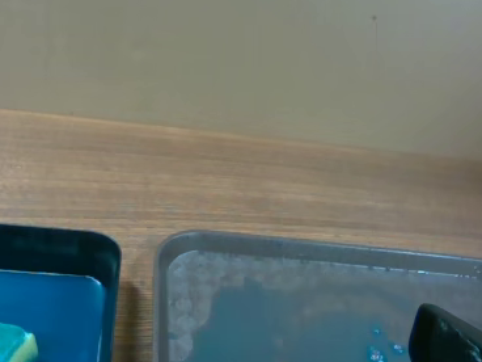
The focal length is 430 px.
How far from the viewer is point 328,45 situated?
0.605m

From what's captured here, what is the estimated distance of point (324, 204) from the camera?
1.721 feet

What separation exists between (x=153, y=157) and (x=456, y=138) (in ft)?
1.725

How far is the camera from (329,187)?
1.860ft

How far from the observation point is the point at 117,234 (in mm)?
382

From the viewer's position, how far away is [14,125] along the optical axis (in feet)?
1.678

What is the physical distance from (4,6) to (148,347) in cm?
43.4

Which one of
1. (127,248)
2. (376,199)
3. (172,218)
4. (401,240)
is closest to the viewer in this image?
(127,248)

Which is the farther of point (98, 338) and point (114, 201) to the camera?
point (114, 201)

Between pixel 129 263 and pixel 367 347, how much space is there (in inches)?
7.92

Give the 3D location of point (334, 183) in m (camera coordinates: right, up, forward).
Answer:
(0.122, -0.004, 0.578)

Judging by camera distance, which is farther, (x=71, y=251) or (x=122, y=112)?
(x=122, y=112)

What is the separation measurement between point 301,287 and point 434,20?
45.8 centimetres

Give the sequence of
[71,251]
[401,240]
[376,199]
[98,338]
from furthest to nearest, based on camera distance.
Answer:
1. [376,199]
2. [401,240]
3. [71,251]
4. [98,338]

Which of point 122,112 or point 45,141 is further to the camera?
point 122,112

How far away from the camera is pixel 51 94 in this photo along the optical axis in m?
0.548

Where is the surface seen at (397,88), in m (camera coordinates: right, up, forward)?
(0.236, 0.141, 0.670)

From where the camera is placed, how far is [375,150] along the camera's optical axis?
71.9 centimetres

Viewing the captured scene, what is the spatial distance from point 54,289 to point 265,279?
6.85 inches

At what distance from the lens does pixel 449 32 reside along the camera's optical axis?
63.8cm

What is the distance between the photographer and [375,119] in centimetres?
69.3

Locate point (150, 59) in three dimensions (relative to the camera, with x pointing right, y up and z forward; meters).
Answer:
(-0.120, 0.161, 0.555)

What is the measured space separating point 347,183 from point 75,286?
1.286 feet
